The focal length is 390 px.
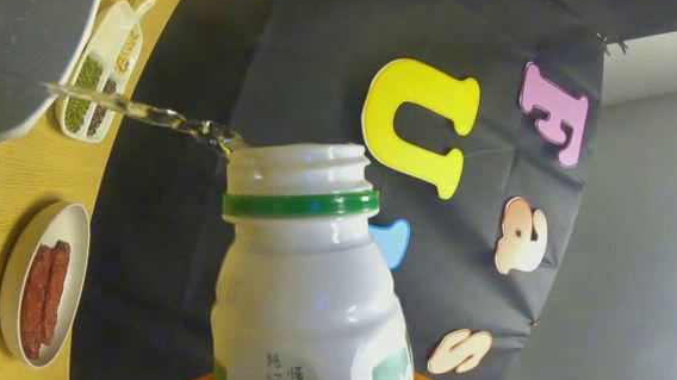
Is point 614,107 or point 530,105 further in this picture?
point 614,107

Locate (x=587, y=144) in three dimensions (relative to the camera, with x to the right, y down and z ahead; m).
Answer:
(0.891, -0.204, 1.197)

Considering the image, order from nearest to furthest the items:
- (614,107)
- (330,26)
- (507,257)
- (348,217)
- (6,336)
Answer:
1. (348,217)
2. (6,336)
3. (330,26)
4. (507,257)
5. (614,107)

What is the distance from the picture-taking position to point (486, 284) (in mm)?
998

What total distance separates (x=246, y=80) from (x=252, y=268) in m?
0.725

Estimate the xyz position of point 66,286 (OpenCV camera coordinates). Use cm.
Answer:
(-32.7, 12.7, 37.4)

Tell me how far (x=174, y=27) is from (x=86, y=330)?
0.727 m

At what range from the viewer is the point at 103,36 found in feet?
1.114

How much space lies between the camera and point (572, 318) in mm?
1304

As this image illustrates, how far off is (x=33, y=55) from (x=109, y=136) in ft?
1.546

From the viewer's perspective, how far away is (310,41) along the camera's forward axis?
2.596ft

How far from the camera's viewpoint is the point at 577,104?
1172 millimetres

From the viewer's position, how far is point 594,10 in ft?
3.455

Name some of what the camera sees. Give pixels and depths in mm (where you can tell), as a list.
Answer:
- white bottle [311,360]: 83 mm
- thin clear stream [146,112]

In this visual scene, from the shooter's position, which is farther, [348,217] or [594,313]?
[594,313]

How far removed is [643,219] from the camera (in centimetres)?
132.6

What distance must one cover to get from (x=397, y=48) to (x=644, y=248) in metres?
1.377

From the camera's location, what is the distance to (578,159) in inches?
46.15
